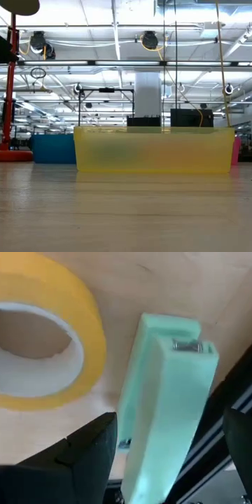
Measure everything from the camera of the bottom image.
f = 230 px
<question>Current distance from fingertips to the yellow tape roll at pixel (15, 329)? No need to be exact.</question>
<answer>Approximately 0.08 m.</answer>
<question>How do I reposition the tool tip sideways and up or down so it's aimed at the pale green stapler at pixel (164, 402)? No need to be exact.</question>
<answer>The move is 0.00 m to the left and 0.01 m up.</answer>
